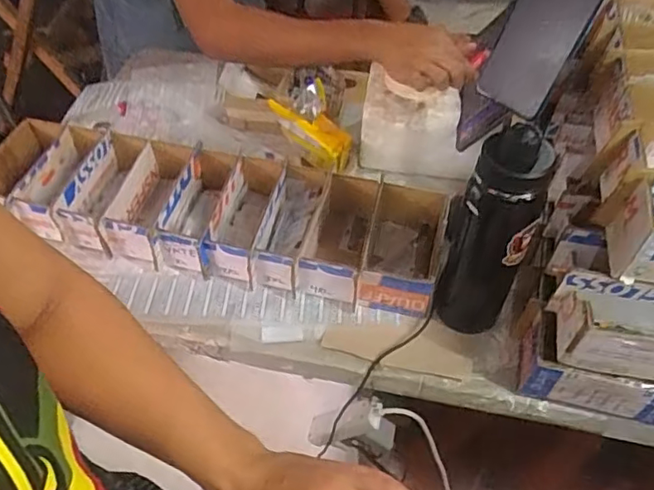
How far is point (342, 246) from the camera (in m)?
0.70
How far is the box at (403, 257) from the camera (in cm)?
72.7
